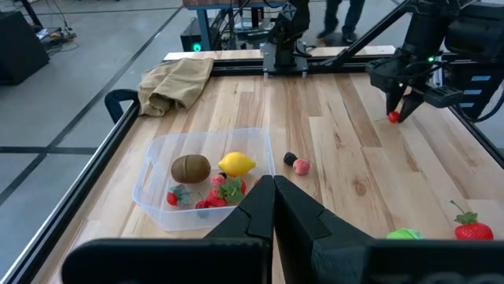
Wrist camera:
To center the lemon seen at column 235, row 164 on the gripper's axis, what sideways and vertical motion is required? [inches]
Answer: left 1.6, down 4.8
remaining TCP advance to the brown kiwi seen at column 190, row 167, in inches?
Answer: 11.5
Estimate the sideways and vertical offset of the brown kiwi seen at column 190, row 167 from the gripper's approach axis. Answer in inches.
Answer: left 4.6, down 5.0
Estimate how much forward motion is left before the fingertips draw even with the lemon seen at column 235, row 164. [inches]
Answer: 11.6
